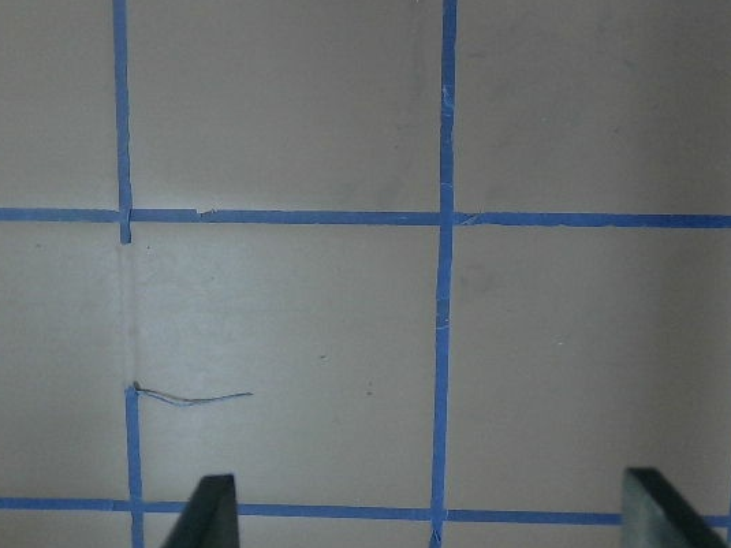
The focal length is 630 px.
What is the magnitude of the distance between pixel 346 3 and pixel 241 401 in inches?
12.23

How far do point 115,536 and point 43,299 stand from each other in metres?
0.20

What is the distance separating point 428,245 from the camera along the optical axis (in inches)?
18.82

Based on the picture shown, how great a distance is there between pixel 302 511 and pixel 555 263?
0.28 metres

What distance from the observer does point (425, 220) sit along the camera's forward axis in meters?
0.47

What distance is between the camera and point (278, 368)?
499 millimetres

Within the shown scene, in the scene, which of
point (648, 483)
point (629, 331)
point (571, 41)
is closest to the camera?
point (648, 483)

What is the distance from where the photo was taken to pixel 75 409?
1.672 ft

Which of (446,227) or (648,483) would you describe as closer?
(648,483)

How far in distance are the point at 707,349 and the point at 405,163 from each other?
271 millimetres

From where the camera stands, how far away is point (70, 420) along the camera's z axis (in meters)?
0.51

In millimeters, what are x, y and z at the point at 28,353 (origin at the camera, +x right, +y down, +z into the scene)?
(-265, 62, 504)

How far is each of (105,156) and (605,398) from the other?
42.4 centimetres

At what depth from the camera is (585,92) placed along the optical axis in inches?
17.89

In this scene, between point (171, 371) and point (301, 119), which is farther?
point (171, 371)

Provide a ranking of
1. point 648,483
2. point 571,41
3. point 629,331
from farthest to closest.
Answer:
point 629,331
point 571,41
point 648,483

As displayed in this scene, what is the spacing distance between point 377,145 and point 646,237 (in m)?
0.21

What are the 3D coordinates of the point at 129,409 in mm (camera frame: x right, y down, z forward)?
(-187, 107, 508)

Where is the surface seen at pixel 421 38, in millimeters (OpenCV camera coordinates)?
(40, -170, 454)

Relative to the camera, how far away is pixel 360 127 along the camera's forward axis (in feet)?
1.53

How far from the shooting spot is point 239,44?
18.10 inches

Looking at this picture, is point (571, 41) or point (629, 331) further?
point (629, 331)

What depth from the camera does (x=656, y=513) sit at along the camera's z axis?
0.417ft
